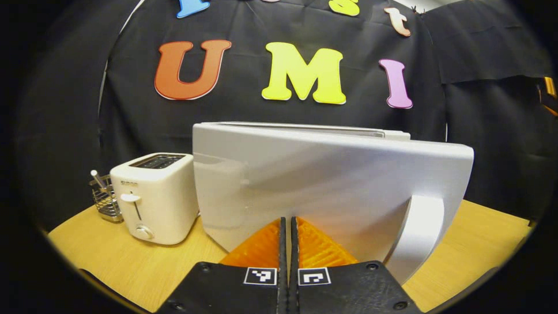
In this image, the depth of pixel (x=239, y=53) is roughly 0.61 meters.
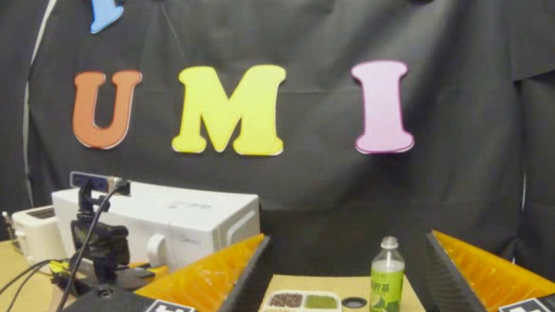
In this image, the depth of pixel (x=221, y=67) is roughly 0.88 meters.
